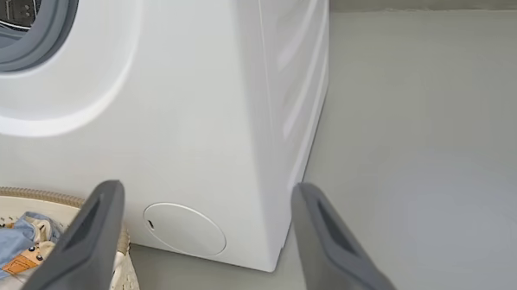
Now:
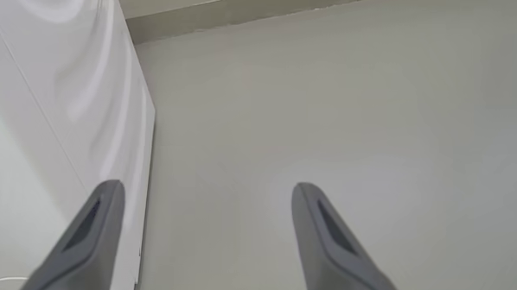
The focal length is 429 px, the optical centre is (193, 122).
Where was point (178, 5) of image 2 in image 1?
out of view
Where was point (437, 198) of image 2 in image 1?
out of view
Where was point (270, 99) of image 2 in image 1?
[464, 101]
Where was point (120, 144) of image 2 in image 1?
[302, 108]
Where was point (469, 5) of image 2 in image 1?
out of view
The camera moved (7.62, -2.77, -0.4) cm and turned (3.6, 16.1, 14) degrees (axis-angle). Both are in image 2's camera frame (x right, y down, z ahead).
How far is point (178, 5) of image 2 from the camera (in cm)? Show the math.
In image 1: out of view, so can't triangulate
Depth by eye ≈ 105.0 cm
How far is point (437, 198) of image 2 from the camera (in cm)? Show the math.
In image 1: out of view, so can't triangulate
Depth by eye ≈ 55.2 cm
